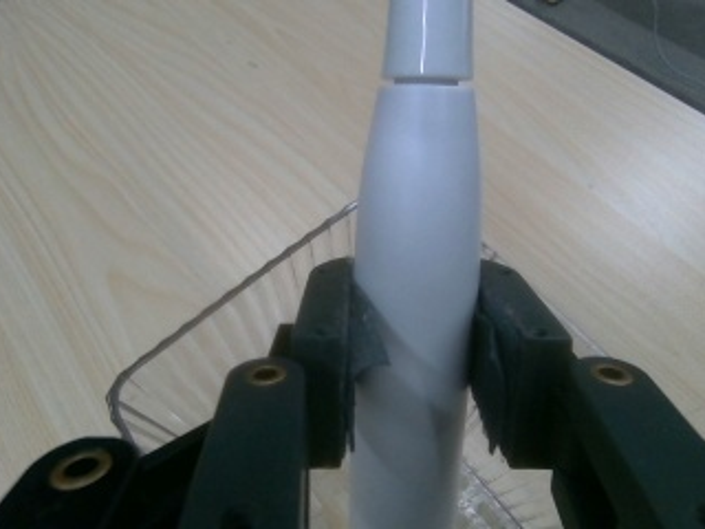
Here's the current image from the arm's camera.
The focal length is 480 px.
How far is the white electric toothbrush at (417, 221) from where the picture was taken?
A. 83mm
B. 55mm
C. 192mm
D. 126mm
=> A. 83mm
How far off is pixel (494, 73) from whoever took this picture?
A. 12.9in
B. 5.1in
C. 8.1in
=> A. 12.9in
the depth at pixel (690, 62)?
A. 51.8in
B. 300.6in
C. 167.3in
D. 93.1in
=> A. 51.8in
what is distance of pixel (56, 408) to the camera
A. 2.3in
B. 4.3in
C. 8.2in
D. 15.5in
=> C. 8.2in
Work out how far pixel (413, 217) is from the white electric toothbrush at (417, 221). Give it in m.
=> 0.001m
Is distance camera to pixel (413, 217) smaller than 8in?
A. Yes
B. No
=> A. Yes
